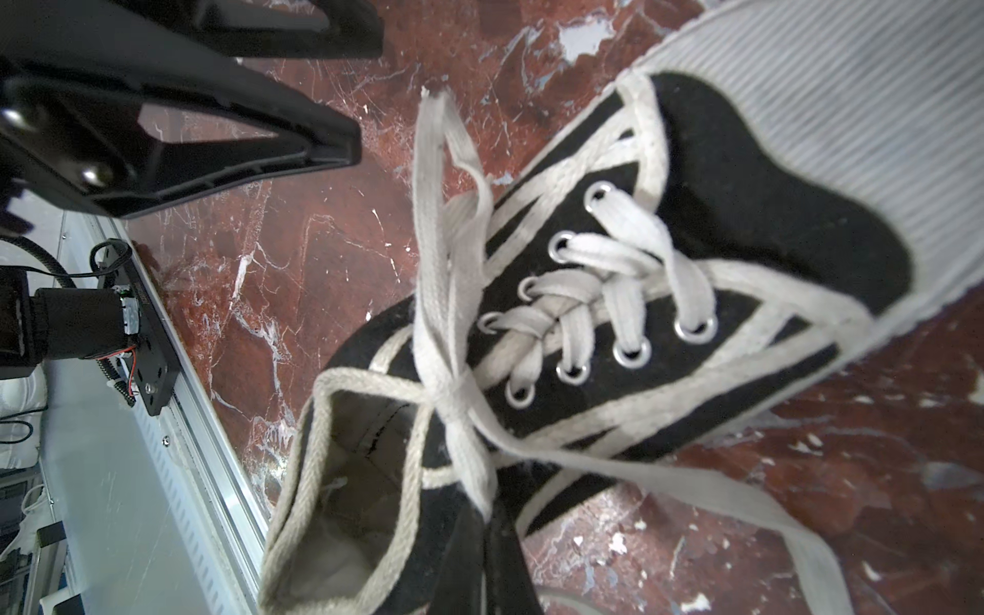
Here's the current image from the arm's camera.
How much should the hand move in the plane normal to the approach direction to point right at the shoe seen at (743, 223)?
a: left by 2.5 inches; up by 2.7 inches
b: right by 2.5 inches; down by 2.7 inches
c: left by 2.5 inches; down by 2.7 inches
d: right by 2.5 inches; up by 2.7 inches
d
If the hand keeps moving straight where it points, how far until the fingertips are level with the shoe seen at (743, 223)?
0.8 inches
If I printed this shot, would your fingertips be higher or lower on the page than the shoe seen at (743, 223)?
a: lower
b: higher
a
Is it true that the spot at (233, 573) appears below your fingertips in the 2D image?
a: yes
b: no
a
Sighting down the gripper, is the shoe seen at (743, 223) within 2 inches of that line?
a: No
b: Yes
a
